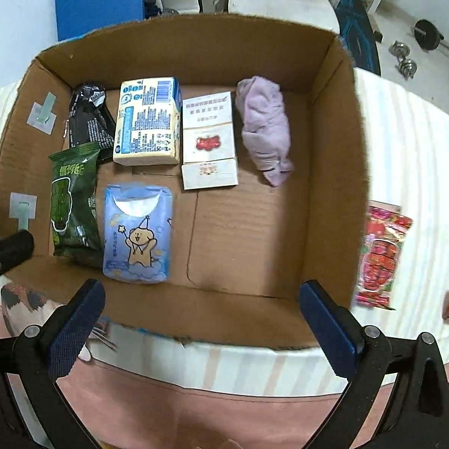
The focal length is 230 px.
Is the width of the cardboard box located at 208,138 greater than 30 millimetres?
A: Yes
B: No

A

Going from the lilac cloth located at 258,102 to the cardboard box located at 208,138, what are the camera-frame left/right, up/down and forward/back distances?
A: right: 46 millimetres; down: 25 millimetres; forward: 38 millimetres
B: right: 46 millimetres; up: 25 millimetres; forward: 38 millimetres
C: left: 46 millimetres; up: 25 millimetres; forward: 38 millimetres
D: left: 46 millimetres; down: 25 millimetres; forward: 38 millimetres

D

